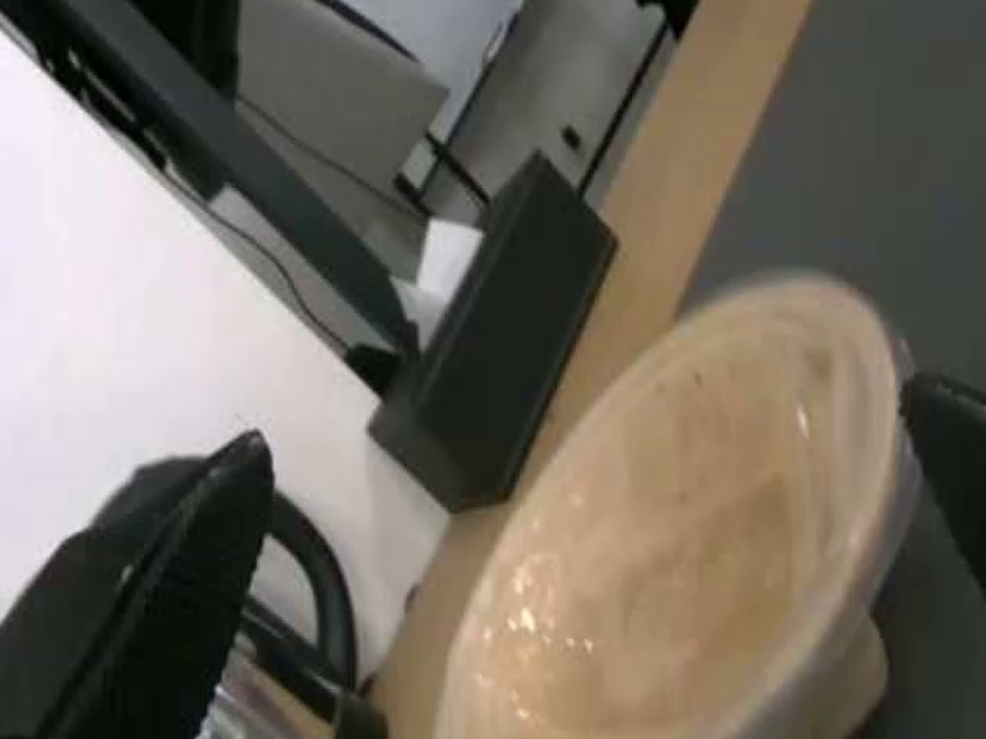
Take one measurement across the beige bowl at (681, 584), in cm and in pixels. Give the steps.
Real size: about 14.4 cm
Opposite edges: (539, 476), (859, 720)
Size in the image = sqrt((859 - 539)^2 + (720 - 476)^2) = 402 px
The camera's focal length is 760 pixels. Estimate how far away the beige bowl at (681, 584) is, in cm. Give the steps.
Depth = focal length * real size / size in the image = 760 * 14.4 / 402 = 27.2 cm
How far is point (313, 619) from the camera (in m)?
0.603
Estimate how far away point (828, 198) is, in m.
0.393
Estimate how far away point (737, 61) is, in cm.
62.9
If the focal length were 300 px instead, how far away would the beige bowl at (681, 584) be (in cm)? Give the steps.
Depth = focal length * real size / size in the image = 300 * 14.4 / 402 = 10.7 cm
